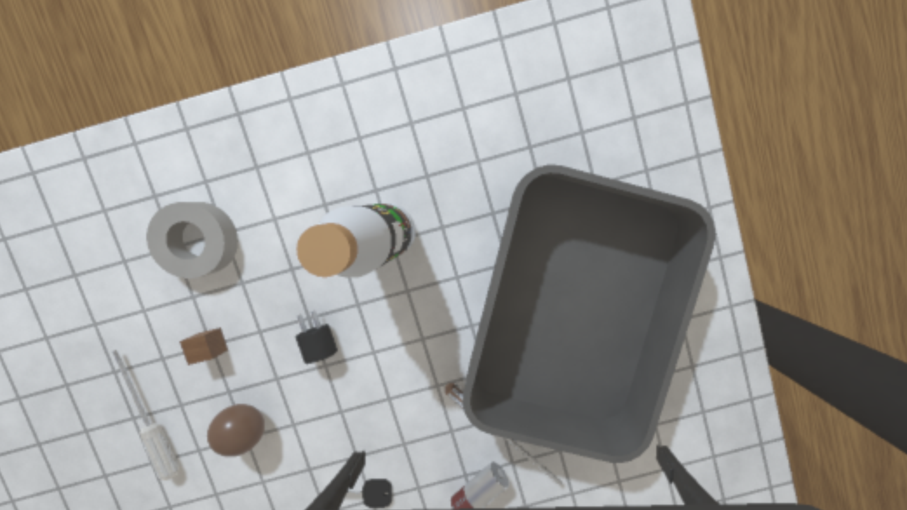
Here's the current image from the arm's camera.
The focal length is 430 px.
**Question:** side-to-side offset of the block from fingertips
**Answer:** 25.8 cm left.

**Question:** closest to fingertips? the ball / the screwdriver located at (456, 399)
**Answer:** The screwdriver.

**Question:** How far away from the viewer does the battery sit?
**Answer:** 38.5 cm.

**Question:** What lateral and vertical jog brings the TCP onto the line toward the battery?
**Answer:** 2.4 cm left, 16.3 cm down.

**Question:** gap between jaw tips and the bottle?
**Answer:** 15.3 cm.

